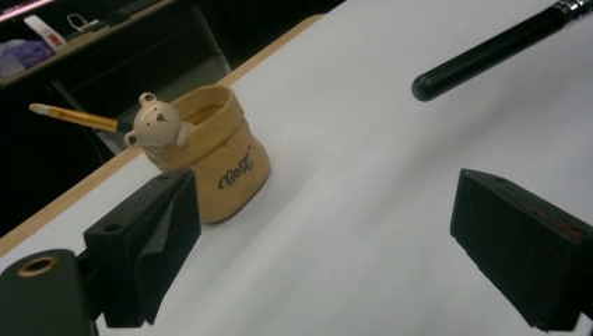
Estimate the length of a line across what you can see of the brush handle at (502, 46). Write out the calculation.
Physical size ~ 1.1 cm
Edge pixels: (496, 35), (508, 58)
Size in pixels = sqrt((508 - 496)**2 + (58 - 35)**2) = 26 px
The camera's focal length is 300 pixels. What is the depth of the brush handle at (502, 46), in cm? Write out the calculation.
Distance = focal length * physical size / size in pixels = 300 * 1.1 / 26 = 12.7 cm
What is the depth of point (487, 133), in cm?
21.7
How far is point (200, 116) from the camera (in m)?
0.26
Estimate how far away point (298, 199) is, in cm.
23.0
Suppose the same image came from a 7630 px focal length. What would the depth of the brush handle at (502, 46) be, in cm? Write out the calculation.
Distance = focal length * physical size / size in pixels = 7630 * 1.1 / 26 = 322.8 cm
